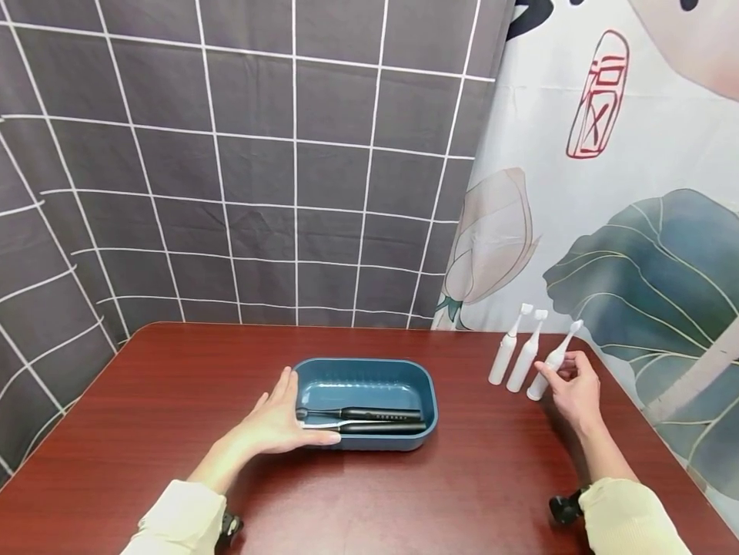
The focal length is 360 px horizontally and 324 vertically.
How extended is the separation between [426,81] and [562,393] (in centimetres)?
57.0

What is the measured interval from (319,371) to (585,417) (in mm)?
427

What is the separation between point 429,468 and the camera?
1.803ft

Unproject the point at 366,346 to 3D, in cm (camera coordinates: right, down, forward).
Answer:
(-0.7, 17.2, 81.0)

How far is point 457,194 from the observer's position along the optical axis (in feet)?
2.116

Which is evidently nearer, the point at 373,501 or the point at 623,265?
the point at 373,501

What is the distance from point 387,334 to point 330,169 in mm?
424

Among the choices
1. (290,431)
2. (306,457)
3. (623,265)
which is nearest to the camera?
(290,431)

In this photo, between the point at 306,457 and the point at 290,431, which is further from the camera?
the point at 306,457

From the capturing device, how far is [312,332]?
0.816m

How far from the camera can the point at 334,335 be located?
0.822 meters

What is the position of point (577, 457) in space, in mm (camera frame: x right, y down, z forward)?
(323, 311, 558)

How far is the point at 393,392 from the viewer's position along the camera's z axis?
0.641 m

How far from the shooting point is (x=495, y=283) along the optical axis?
29.40 inches

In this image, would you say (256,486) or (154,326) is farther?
(154,326)

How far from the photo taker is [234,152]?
590 mm

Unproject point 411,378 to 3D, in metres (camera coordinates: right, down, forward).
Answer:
(0.075, 0.199, 0.641)

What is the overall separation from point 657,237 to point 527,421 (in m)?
0.439

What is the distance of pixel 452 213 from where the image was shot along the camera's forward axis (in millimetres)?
665

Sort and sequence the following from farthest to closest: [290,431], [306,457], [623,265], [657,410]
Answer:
1. [623,265]
2. [657,410]
3. [306,457]
4. [290,431]

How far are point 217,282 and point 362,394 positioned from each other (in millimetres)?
377

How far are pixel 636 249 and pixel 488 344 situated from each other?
1.168 feet

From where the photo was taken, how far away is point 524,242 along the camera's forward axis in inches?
27.69
